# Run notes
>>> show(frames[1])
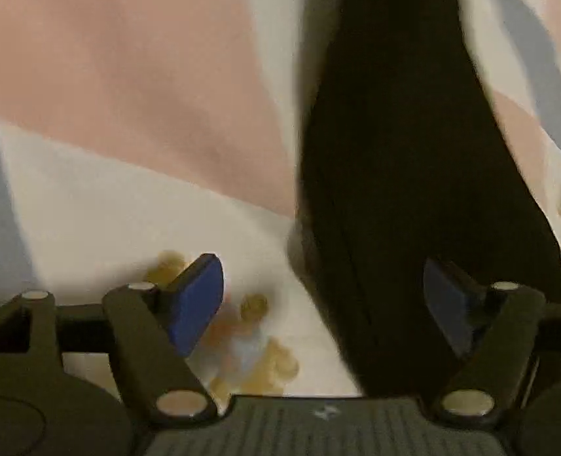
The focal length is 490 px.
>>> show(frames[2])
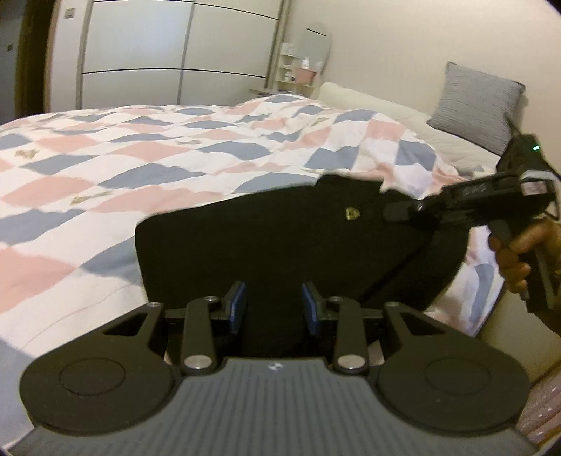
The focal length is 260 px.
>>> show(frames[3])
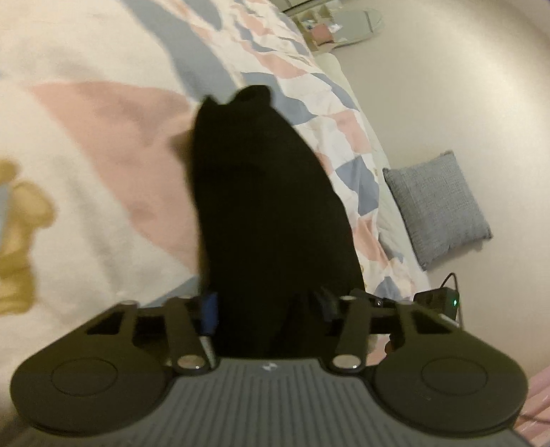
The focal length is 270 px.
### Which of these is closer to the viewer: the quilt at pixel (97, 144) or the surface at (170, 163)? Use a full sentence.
Of the surface at (170, 163) and the quilt at pixel (97, 144), the one nearer the lens is the quilt at pixel (97, 144).

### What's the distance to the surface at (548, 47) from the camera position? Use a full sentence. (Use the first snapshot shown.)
The distance from the camera to the surface at (548, 47) is 36.1 cm.

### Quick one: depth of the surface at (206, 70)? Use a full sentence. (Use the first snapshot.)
The surface at (206, 70) sits 17.5 cm from the camera.

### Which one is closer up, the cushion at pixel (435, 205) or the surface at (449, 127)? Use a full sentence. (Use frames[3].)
The cushion at pixel (435, 205) and the surface at (449, 127) differ in depth, and the closer of them is the cushion at pixel (435, 205).

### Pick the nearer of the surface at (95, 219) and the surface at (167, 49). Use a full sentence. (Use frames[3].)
Depth-wise, of the surface at (95, 219) and the surface at (167, 49), the nearer is the surface at (95, 219).

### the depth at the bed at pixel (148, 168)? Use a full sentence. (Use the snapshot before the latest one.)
The bed at pixel (148, 168) lies at roughly 48.7 cm from the camera.

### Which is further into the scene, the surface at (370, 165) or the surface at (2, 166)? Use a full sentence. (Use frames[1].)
Seen from the camera, of the surface at (370, 165) and the surface at (2, 166) the further one is the surface at (370, 165).

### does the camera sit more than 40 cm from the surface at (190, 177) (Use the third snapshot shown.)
No.

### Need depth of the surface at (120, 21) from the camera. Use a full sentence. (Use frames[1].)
The surface at (120, 21) is at a depth of 15.4 cm.

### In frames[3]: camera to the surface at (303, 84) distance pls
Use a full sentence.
The depth of the surface at (303, 84) is 51.9 cm.

